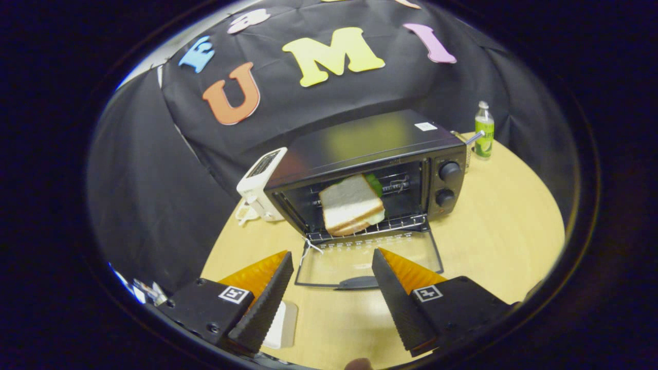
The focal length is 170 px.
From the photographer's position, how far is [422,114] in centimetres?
54.4

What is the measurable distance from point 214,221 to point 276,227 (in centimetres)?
62.6

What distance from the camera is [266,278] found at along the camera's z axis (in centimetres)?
9.3

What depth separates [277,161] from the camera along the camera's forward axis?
41.3 cm

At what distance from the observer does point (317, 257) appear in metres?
0.320

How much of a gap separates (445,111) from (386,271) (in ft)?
2.497

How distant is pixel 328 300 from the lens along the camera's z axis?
0.235 metres

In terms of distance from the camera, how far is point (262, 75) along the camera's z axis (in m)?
0.470

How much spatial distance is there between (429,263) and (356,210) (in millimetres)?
179

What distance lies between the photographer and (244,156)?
677mm

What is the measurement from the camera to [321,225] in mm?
342

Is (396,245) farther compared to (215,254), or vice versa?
(215,254)

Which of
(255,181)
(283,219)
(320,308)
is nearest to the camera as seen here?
(320,308)

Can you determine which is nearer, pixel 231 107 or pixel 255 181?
pixel 255 181

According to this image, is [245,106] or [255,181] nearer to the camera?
[255,181]

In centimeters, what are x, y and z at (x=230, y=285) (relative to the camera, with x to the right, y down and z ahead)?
(-6.8, 7.4, 7.2)

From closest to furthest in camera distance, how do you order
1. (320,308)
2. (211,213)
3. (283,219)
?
(320,308)
(283,219)
(211,213)

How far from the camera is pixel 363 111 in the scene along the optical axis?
556 mm

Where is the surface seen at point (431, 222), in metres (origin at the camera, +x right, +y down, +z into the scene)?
(0.202, 0.083, 0.294)

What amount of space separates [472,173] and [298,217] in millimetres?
459

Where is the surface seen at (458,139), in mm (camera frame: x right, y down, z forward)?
(187, -84, 185)

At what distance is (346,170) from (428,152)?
118 millimetres

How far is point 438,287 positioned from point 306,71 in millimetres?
726
